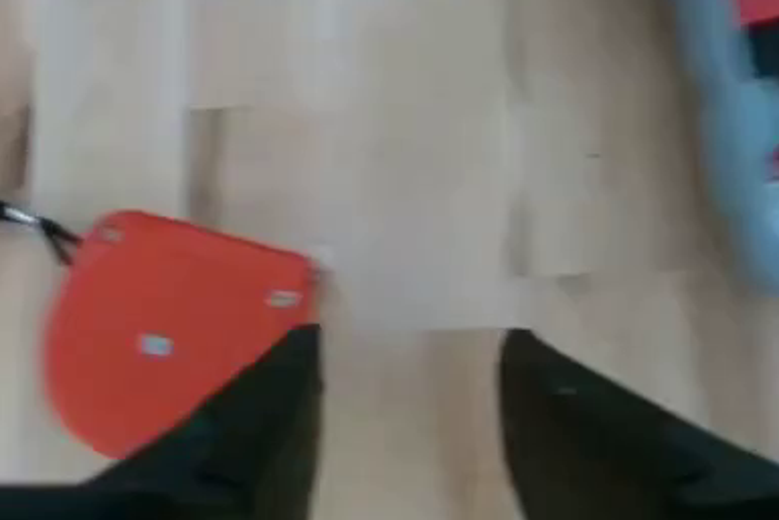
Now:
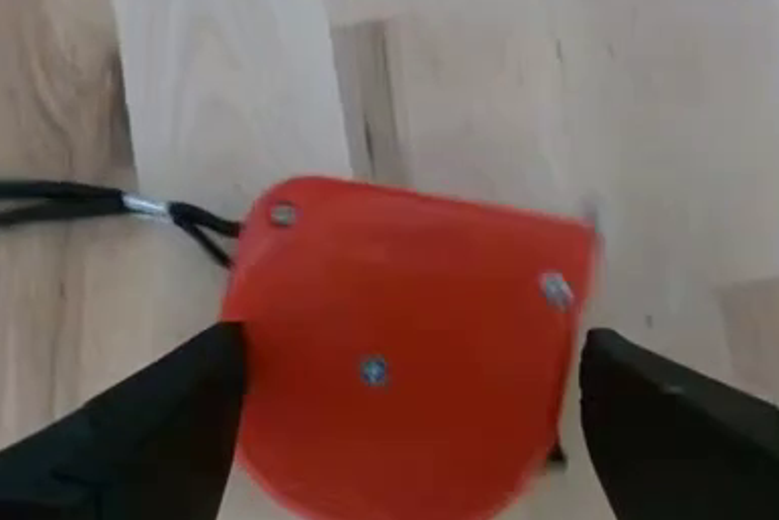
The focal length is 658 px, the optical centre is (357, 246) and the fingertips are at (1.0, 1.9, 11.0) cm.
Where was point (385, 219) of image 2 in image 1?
[180, 245]
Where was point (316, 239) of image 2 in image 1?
[131, 254]
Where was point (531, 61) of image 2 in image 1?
[319, 150]
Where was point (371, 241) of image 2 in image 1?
[169, 259]
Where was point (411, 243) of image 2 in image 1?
[196, 263]
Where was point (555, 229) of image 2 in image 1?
[291, 262]
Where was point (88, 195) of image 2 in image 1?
out of view
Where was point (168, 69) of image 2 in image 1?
[66, 123]
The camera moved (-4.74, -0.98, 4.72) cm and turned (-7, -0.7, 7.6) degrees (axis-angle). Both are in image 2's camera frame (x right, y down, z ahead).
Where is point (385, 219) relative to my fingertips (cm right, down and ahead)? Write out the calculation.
Match in image 1: (180, 245)
Lens distortion: small
Without the rotation = (180, 245) rotated by (7, 0.7, -7.6) degrees = (184, 188)
Disparity in x = 184 - 385 = -201 px
Pixels from centre = 184 - 357 = -173 px
Depth = (focal length * move right - pixels from centre * move ahead) / disparity = (658 * (-4.74) - (-173) * 4.72) / (-201) = (-3118.92 - (-816.56)) / (-201) = -2302.36 / (-201) = 11.5 cm
Right of the camera = (x - centre x) * depth / focal length = (385 - 357) * 11.5 / 658 = 0.5 cm
Down from the camera = (y - centre y) * depth / focal length = (219 - 246) * 11.5 / 658 = -0.5 cm
From the fingertips = (right, down, depth) - fingertips = (0.5, -0.5, 11.5) - (1.0, 1.9, 11.0) = (-0.5, -2.4, 0.5) cm
Between the fingers? no
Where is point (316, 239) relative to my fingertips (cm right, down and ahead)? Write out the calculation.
Match in image 1: (131, 254)
Lens distortion: small
Without the rotation = (131, 254) rotated by (7, 0.7, -7.6) degrees = (137, 203)
Disparity in x = 137 - 316 = -179 px
Pixels from centre = 137 - 357 = -220 px
Depth = (focal length * move right - pixels from centre * move ahead) / disparity = (658 * (-4.74) - (-220) * 4.72) / (-179) = (-3118.92 - (-1038.4)) / (-179) = -2080.52 / (-179) = 11.6 cm
Right of the camera = (x - centre x) * depth / focal length = (316 - 357) * 11.6 / 658 = -0.7 cm
Down from the camera = (y - centre y) * depth / focal length = (239 - 246) * 11.6 / 658 = -0.1 cm
From the fingertips = (right, down, depth) - fingertips = (-0.7, -0.1, 11.6) - (1.0, 1.9, 11.0) = (-1.7, -2.0, 0.6) cm
Between the fingers? maybe
